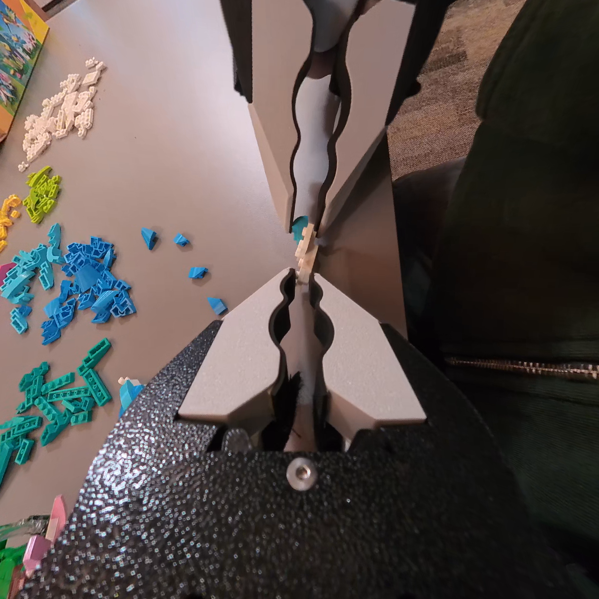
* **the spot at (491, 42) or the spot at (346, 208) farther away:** the spot at (491, 42)
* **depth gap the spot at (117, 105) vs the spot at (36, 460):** 11cm
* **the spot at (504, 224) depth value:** 14cm
